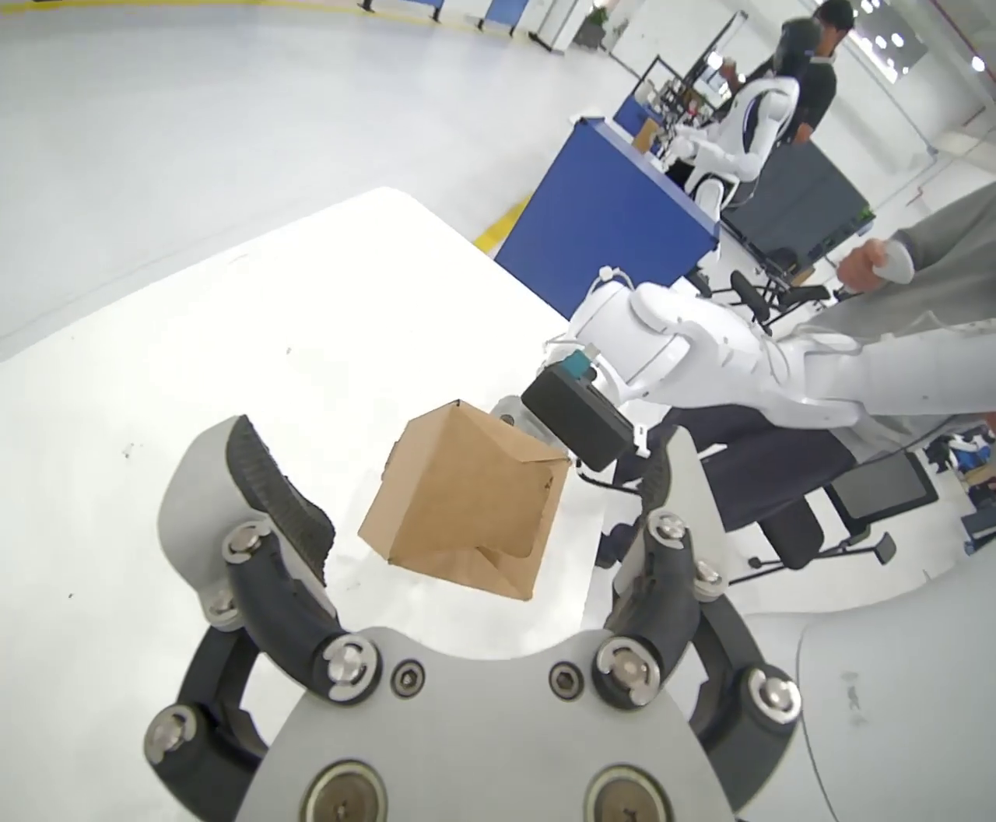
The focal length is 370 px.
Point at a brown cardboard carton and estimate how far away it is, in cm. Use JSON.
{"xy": [458, 499], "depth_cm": 18.4}
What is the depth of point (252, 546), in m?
0.075
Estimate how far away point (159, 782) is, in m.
0.213
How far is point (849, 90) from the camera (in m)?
4.253
